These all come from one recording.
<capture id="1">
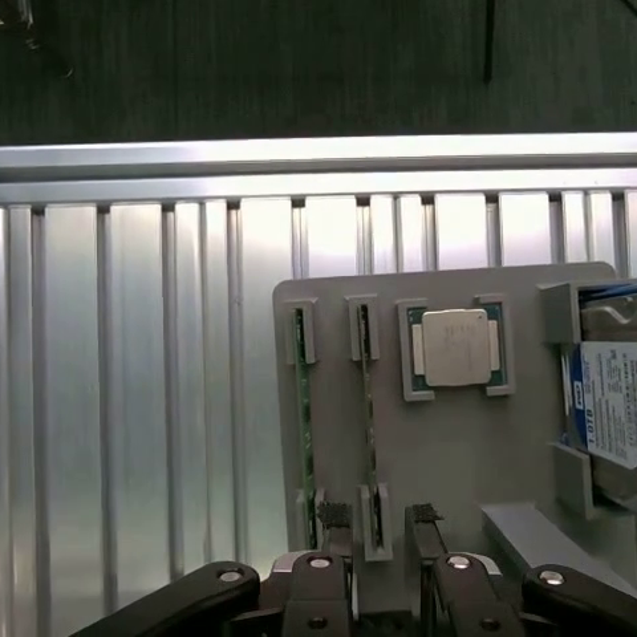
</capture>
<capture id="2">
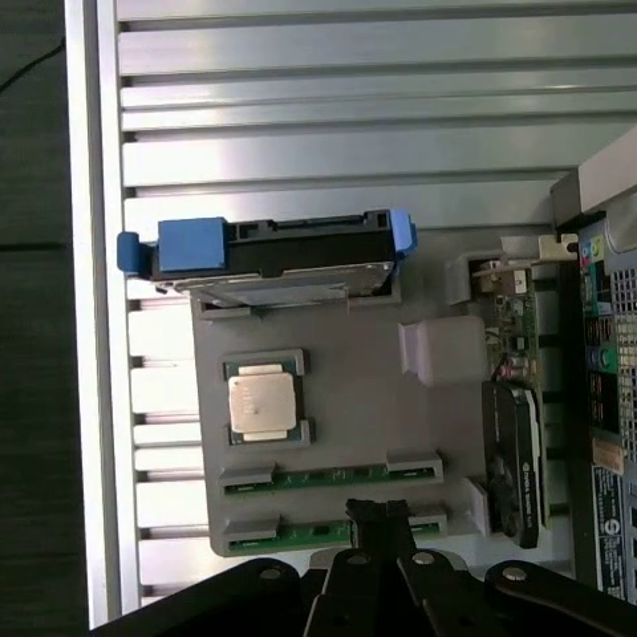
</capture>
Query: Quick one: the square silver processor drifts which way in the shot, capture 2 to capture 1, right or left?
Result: right
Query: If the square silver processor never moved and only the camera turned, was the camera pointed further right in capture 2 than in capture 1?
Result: yes
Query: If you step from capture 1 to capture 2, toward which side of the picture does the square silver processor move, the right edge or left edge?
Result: left edge
